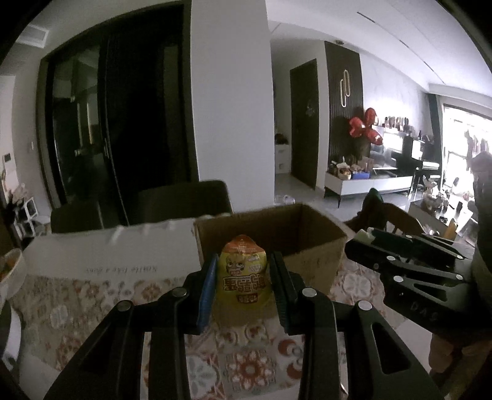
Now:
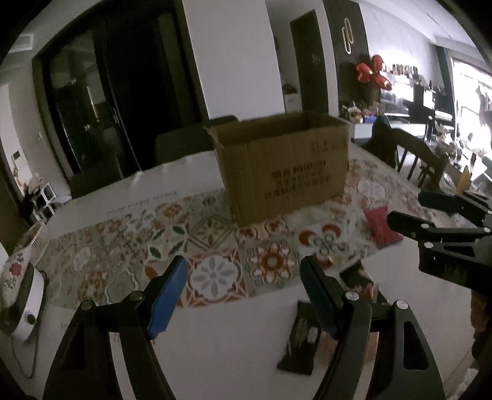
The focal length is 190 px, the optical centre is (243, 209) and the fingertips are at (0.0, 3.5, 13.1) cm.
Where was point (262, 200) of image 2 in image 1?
[243, 305]
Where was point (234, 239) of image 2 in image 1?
[213, 342]
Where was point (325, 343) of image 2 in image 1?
out of view
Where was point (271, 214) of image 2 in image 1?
[252, 317]
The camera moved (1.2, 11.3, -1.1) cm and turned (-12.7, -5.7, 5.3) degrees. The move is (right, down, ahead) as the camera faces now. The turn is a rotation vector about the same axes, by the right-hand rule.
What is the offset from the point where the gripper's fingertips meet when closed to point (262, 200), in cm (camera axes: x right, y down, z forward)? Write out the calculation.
In image 1: (243, 305)
Lens distortion: too large to triangulate
Depth by eye ≈ 30.7 cm
Right of the camera = (x − centre x) × depth / focal length = (262 − 243) × 30.7 / 190 = 3.1 cm
Down from the camera = (y − centre y) × depth / focal length = (200 − 209) × 30.7 / 190 = -1.5 cm
From the fingertips = (right, down, depth) − fingertips = (3.1, -1.5, 30.7) − (0.0, 3.5, 13.1) = (3.1, -5.0, 17.6) cm
Between the fingers? no
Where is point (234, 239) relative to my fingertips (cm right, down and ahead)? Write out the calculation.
In image 1: (213, 342)
Lens distortion: too large to triangulate
Depth by eye ≈ 31.7 cm
Right of the camera = (x − centre x) × depth / focal length = (234 − 243) × 31.7 / 190 = -1.5 cm
Down from the camera = (y − centre y) × depth / focal length = (239 − 209) × 31.7 / 190 = 5.0 cm
From the fingertips = (right, down, depth) − fingertips = (-1.5, 5.0, 31.7) − (0.0, 3.5, 13.1) = (-1.5, 1.5, 18.6) cm
Between the fingers? no
